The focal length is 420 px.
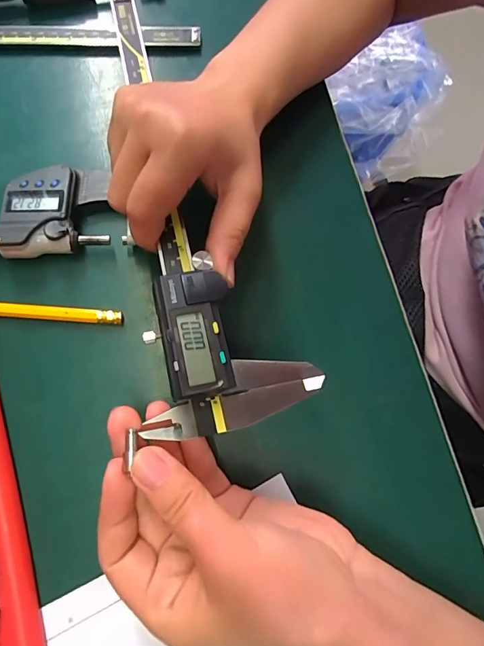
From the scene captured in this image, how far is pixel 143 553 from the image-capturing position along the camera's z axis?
186mm

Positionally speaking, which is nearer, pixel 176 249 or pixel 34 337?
pixel 176 249

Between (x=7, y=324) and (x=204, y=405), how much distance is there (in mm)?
138

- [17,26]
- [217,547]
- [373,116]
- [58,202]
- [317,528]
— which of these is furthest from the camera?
[373,116]

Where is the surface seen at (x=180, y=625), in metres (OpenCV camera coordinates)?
(-0.027, 0.116, 0.173)

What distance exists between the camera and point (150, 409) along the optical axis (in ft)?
0.63

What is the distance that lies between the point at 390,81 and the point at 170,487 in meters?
0.65

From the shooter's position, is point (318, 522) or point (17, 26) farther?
point (17, 26)

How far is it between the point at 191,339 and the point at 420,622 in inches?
5.52

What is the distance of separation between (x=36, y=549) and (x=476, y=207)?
308mm

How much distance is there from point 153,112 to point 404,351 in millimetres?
192

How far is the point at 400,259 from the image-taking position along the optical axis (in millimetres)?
363

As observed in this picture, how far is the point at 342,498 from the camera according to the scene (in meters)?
0.24

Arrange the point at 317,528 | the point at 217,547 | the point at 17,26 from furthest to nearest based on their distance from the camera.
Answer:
the point at 17,26 > the point at 317,528 > the point at 217,547

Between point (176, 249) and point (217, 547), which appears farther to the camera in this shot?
point (176, 249)

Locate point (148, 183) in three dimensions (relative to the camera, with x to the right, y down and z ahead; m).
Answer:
(-0.046, -0.066, 0.183)

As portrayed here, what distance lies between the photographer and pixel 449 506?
9.65 inches

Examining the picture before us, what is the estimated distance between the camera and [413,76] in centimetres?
60.3

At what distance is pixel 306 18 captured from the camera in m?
0.24

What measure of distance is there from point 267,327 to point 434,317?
170 mm

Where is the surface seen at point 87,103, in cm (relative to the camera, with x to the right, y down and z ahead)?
(-11.2, -15.7, 26.7)

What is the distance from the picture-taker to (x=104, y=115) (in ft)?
0.88

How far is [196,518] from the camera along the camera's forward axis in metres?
0.17
